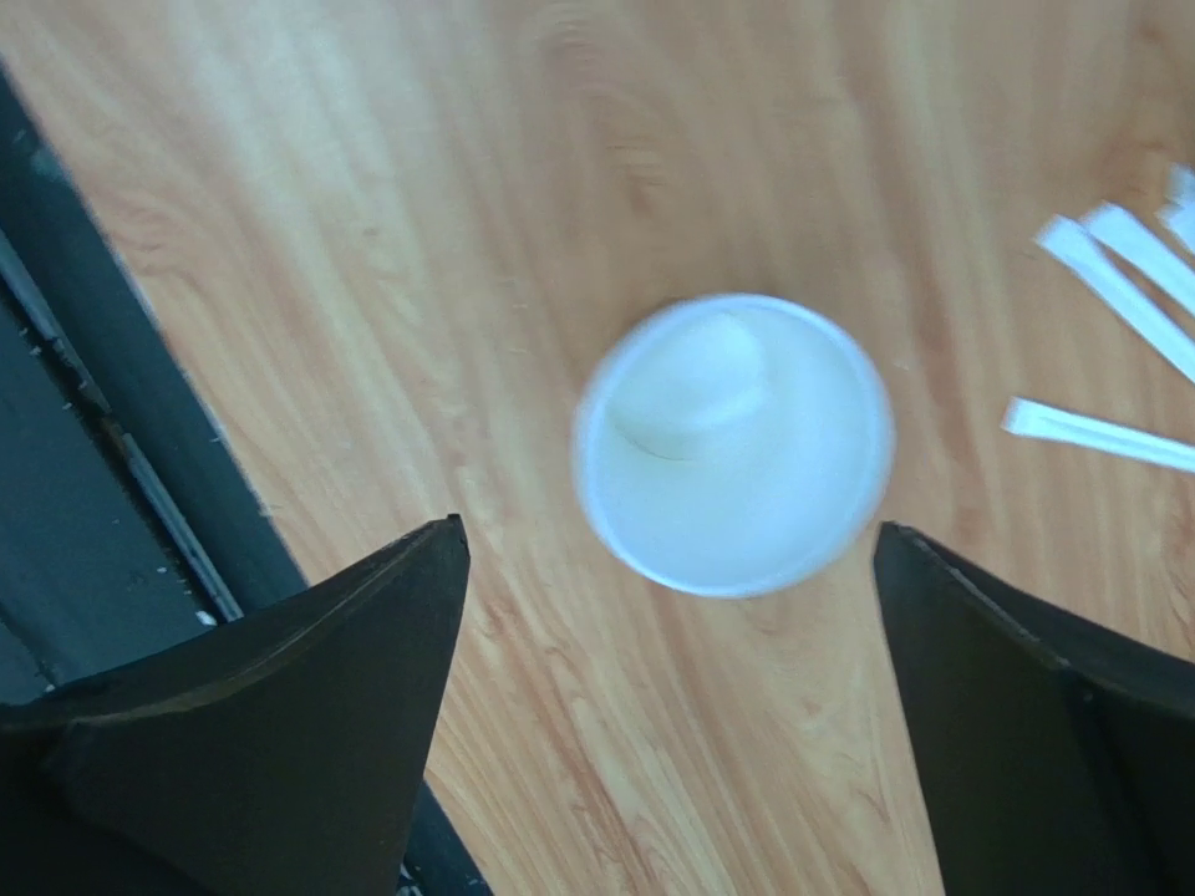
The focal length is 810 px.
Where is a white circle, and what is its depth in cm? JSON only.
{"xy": [730, 444], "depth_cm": 31.3}
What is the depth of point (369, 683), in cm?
10.1
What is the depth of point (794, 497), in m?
0.26
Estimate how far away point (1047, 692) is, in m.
0.08
